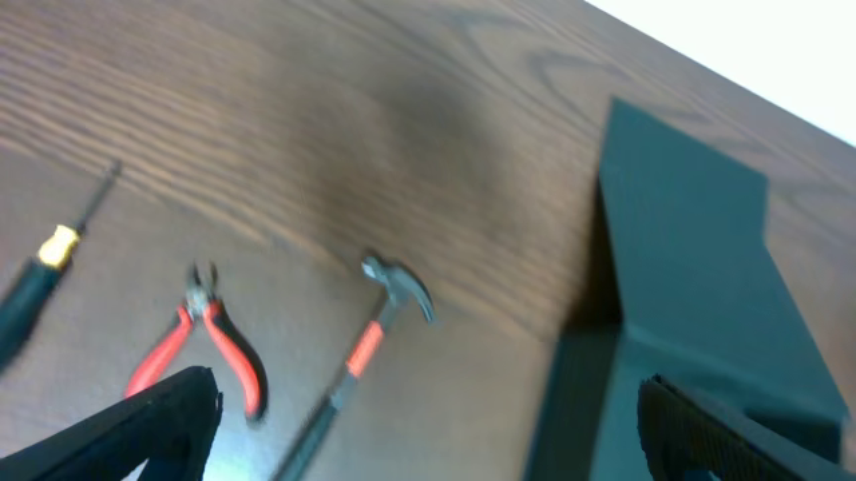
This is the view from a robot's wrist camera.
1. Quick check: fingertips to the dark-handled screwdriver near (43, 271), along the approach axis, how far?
15.3 centimetres
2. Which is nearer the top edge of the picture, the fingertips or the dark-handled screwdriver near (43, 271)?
the dark-handled screwdriver near (43, 271)
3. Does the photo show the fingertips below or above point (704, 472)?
above
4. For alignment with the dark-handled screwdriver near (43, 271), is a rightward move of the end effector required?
no
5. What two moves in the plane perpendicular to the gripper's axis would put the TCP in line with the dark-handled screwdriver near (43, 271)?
23.3 centimetres left / 5.9 centimetres down
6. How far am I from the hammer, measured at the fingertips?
22.6 centimetres
